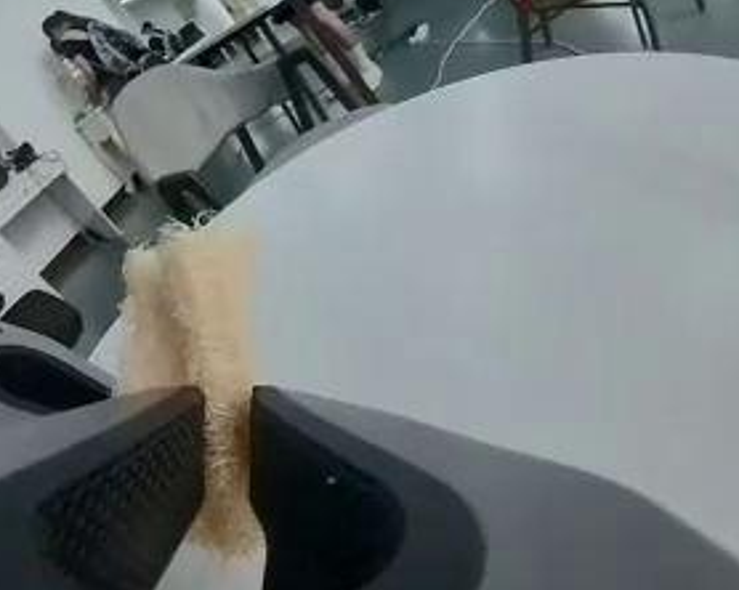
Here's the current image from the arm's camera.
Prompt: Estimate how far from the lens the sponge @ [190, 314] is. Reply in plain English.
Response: Depth: 11.2 cm.

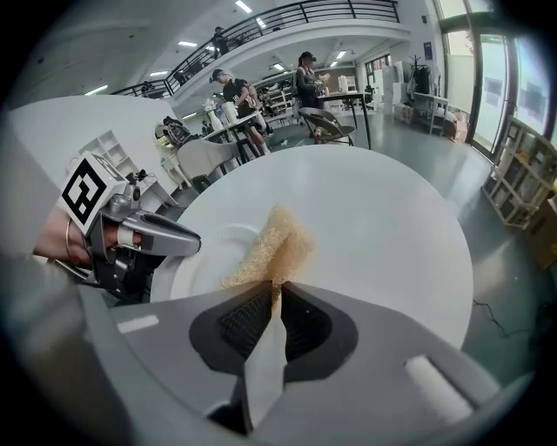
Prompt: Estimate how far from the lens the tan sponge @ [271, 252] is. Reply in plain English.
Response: Depth: 11.6 cm.

